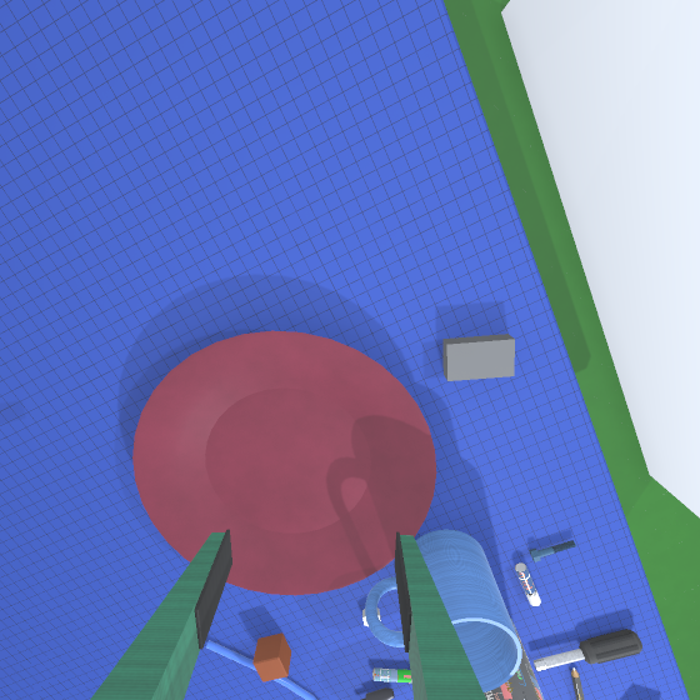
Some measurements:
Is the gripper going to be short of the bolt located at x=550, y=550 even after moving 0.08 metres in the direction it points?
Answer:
Yep
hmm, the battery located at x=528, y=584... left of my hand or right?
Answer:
Right
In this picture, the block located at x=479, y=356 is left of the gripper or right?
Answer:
Right
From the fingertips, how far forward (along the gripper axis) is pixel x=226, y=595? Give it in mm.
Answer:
About 214 millimetres
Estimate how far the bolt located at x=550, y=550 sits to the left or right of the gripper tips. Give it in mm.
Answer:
189 millimetres to the right
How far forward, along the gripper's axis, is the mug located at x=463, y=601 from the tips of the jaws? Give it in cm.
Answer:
About 13.9 centimetres
